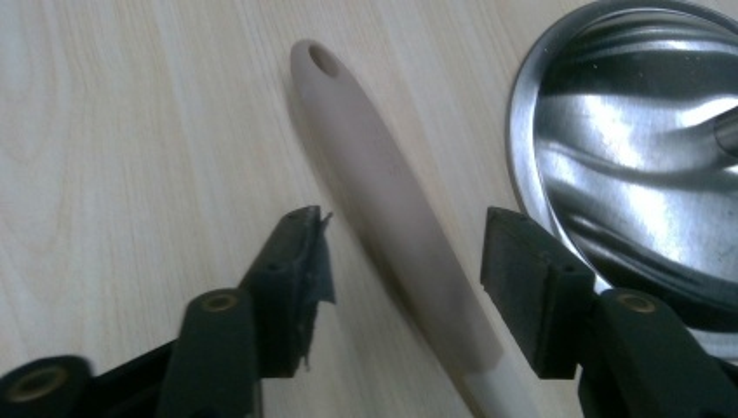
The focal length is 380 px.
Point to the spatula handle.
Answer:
(383,183)

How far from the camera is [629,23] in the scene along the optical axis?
0.152 meters

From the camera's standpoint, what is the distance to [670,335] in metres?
0.059

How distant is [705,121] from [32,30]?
0.816 feet

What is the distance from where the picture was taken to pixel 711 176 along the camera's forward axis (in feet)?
0.459

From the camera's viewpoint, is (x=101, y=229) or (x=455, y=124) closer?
(x=101, y=229)

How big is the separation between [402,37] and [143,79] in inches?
3.75

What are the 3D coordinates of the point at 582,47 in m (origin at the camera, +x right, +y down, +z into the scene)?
(0.084, -0.063, 0.148)

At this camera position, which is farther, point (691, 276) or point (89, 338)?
point (691, 276)

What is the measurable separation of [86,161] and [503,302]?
0.438 ft

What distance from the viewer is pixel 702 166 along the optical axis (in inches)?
5.53

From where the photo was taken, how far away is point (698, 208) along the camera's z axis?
0.137 meters

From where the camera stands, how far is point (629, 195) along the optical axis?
0.136 meters

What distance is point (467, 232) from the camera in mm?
132

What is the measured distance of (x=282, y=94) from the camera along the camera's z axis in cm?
13.5

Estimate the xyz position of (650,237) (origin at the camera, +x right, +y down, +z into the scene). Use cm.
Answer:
(10.0, 1.0, 13.4)

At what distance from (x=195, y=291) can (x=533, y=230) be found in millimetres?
99
